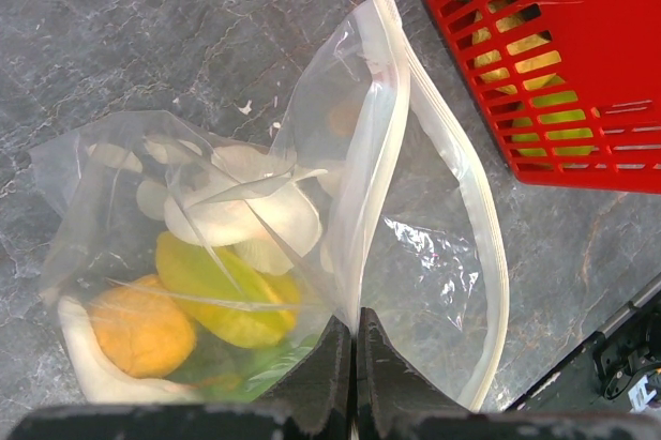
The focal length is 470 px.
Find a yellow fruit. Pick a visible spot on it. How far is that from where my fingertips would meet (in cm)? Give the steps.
Where the fingertips would meet: pixel (354, 316), depth ≈ 14.9 cm
Yellow fruit: pixel (144, 329), depth ≈ 25.9 cm
Forward = object depth − fingertip depth = 25.9 − 14.9 = 11.0 cm
Right of the fingertips ≈ -12.0 cm
Down from the fingertips ≈ 2.1 cm
Total distance = √(forward² + right² + down²) = √(11.0² + (-12.0)² + 2.1²) = 16.4 cm
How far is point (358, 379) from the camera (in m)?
0.10
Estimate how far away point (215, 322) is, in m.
0.27
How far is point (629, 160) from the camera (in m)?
0.32
